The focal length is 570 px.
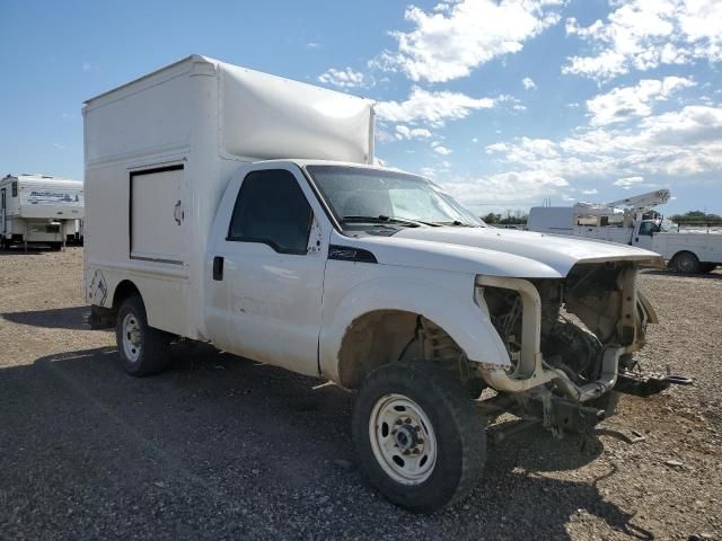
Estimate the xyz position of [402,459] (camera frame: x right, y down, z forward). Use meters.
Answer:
(0.25, 1.17, 3.54)

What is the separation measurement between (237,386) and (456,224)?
2.92m

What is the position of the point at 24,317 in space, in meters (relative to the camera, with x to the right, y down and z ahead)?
(-5.68, 0.79, 9.66)

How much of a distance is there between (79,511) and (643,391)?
3764 millimetres

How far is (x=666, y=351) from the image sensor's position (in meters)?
7.69

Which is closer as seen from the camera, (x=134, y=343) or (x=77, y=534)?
(x=77, y=534)

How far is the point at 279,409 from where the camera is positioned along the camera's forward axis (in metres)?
5.25

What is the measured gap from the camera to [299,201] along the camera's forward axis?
4.38 m

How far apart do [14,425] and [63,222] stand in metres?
22.2

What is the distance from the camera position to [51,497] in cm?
350

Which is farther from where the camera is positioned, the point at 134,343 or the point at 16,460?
the point at 134,343

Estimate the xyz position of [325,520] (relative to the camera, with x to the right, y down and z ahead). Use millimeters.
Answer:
(-206, 1451, 3328)

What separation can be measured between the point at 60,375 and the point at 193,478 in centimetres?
320

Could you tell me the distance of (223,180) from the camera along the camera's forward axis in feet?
16.7

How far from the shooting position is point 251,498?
11.6 feet

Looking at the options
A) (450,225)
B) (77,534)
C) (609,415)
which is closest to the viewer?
(77,534)

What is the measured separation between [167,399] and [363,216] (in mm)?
2770

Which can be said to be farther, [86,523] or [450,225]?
[450,225]

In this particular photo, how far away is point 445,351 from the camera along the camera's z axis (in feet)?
12.2

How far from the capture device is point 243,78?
5195 millimetres

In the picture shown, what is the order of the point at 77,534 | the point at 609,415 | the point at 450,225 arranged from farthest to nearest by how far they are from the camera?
the point at 450,225 → the point at 609,415 → the point at 77,534

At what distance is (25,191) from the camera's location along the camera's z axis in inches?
889

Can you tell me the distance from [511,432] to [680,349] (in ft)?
17.7
